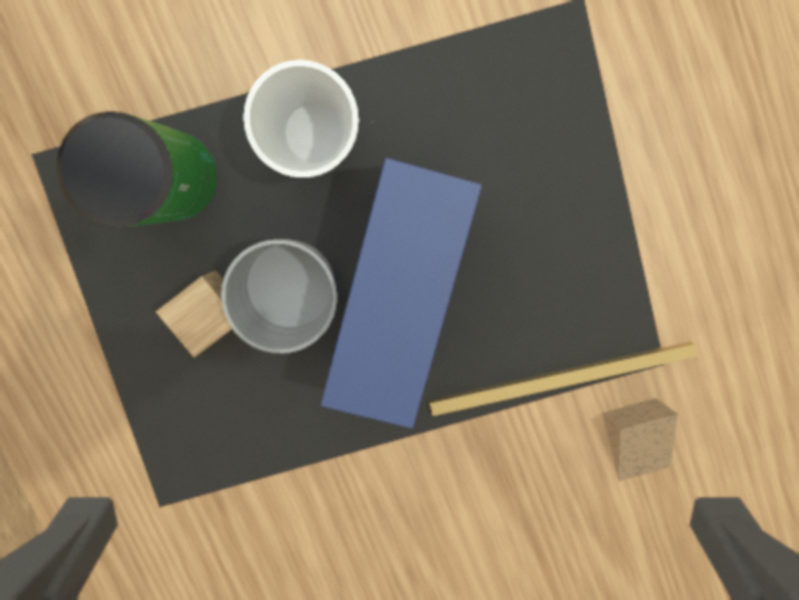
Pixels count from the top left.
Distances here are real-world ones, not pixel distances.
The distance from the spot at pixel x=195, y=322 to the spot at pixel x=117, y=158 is 138 millimetres.
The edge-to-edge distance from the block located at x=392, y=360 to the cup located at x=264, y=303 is 7 millimetres.
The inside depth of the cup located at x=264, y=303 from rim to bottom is 60 millimetres.
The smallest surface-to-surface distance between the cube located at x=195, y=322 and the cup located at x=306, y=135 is 100 millimetres.
